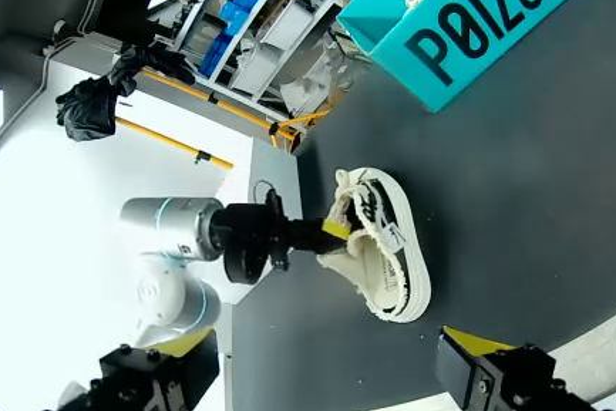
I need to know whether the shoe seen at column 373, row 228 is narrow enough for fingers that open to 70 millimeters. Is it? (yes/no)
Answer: No
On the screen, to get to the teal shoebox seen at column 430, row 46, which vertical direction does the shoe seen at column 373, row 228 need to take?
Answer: up
